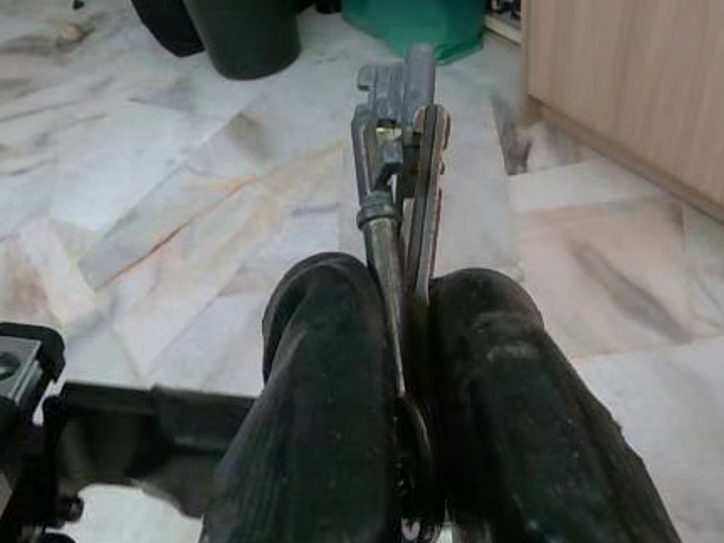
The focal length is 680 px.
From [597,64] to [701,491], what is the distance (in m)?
0.69

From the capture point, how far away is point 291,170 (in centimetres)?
142.9

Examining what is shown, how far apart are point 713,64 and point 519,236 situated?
1.351ft

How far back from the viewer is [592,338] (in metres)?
1.05

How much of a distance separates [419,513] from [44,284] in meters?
1.39

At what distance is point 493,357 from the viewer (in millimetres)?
73

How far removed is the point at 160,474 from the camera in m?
0.15

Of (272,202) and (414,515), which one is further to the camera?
(272,202)

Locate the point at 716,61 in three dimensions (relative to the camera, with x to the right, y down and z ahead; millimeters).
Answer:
(499, -296, 935)

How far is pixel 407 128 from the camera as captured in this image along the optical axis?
118 mm

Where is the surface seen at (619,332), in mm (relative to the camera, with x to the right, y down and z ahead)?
(402, 95, 1047)

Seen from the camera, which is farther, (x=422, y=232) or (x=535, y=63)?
(x=535, y=63)

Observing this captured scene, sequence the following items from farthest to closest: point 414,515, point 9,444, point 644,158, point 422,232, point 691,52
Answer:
point 644,158
point 691,52
point 9,444
point 422,232
point 414,515

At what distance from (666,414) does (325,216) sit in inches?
27.62

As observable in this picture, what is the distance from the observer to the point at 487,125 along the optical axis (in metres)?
1.43

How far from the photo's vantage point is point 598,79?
1150mm

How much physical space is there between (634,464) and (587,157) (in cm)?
133.5

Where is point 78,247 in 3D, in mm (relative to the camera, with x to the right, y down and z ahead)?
(-566, -47, 1377)

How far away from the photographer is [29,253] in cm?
138.8

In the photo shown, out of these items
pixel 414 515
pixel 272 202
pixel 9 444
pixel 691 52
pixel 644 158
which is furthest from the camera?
pixel 272 202

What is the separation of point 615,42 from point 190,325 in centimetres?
85.1

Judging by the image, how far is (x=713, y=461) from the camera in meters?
0.90
